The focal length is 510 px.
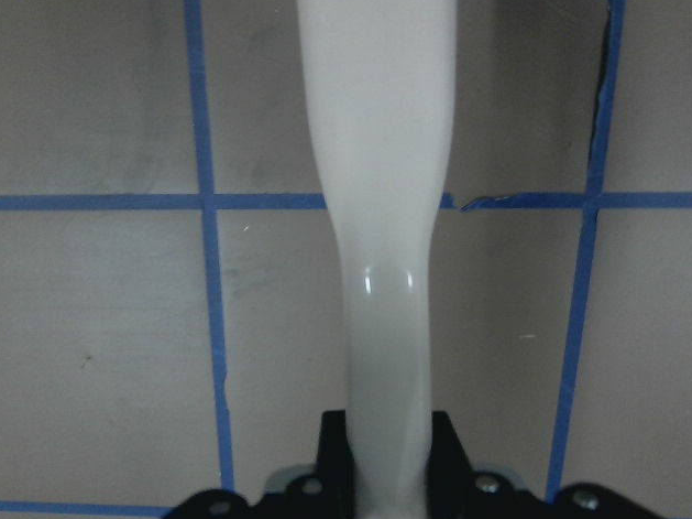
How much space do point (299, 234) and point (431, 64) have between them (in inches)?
8.29

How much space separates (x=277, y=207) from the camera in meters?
0.319

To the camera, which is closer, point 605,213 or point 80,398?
point 605,213

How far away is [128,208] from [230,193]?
68mm

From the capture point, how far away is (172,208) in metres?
0.323

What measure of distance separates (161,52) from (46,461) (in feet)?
1.021

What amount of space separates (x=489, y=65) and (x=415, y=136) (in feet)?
0.635

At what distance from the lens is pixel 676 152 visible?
294 mm

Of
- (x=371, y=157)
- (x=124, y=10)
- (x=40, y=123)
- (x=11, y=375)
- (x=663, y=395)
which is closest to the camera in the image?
(x=371, y=157)

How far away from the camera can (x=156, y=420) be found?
1.214ft

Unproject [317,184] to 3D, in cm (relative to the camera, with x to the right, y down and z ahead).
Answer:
(-1.8, -4.6, 31.3)

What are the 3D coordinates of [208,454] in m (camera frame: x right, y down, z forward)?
(-0.101, 0.143, 0.376)

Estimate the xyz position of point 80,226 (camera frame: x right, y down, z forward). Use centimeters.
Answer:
(-17.2, -2.1, 33.0)

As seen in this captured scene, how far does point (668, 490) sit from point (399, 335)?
0.353 meters

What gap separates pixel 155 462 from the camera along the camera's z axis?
38.1 cm

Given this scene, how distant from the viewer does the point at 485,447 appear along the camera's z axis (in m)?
0.360

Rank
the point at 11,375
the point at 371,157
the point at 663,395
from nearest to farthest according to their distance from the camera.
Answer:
the point at 371,157 < the point at 663,395 < the point at 11,375

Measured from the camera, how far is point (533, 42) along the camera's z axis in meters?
0.282

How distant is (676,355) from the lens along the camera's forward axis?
0.331m

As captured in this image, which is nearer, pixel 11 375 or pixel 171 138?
pixel 171 138

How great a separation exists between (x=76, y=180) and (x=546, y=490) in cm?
38.6

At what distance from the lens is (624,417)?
0.347 metres

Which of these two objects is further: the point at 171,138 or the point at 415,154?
the point at 171,138
